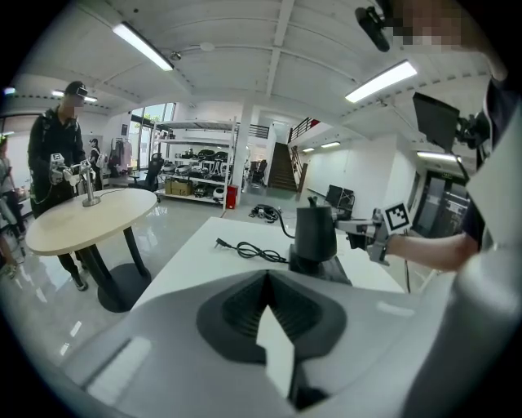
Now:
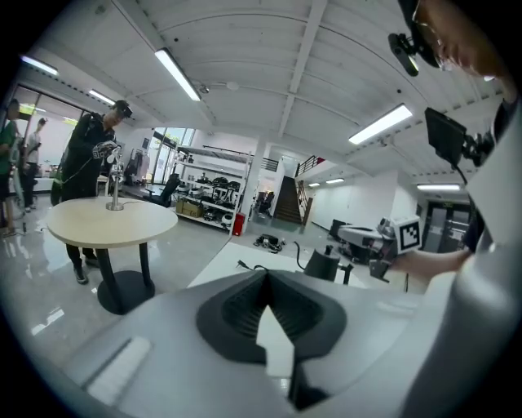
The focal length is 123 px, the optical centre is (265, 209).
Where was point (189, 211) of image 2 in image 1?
[178, 190]
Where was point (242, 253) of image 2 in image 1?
[226, 228]
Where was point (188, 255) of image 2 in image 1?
[182, 235]
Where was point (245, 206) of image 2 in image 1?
[236, 177]
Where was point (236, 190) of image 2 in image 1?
[225, 161]
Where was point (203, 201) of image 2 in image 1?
[191, 177]
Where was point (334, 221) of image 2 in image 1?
[331, 187]
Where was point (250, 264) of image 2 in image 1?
[232, 242]
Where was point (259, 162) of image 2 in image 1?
[247, 129]
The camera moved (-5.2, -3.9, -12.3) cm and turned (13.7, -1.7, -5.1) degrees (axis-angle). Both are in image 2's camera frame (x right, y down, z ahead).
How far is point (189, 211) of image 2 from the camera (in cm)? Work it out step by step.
In image 1: (178, 190)
Lens distortion: too large to triangulate
Estimated depth: about 270.5 cm
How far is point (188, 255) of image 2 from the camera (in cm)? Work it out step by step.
In image 1: (182, 235)
Lens distortion: too large to triangulate
Estimated depth: about 165.6 cm
